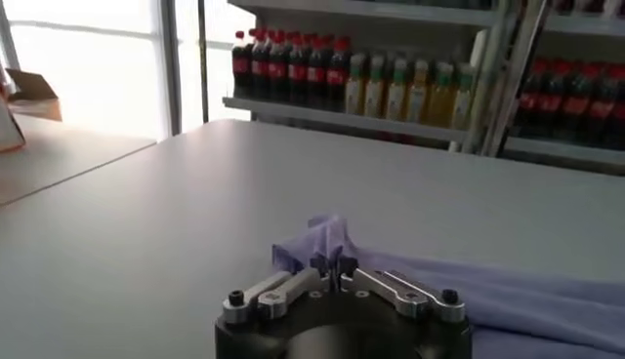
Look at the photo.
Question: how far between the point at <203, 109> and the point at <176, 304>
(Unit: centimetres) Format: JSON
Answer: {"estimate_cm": 105.0}

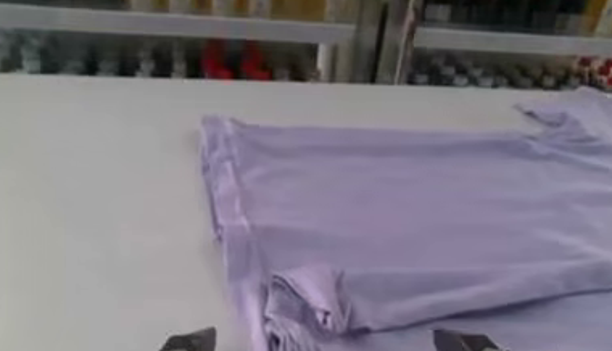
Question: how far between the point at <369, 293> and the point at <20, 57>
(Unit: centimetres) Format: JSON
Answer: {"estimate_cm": 103.9}

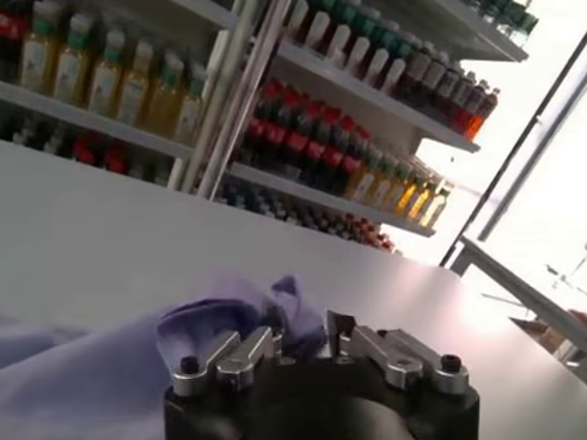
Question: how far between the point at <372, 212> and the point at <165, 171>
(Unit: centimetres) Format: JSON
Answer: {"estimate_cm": 71.1}

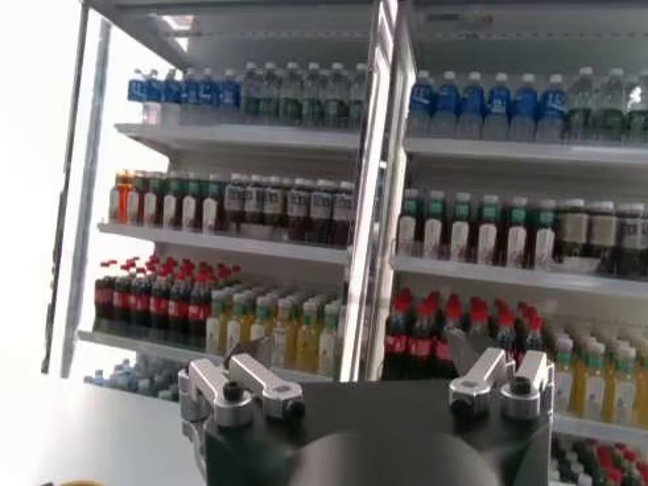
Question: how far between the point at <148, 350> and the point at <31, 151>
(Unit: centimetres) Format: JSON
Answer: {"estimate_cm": 170.7}

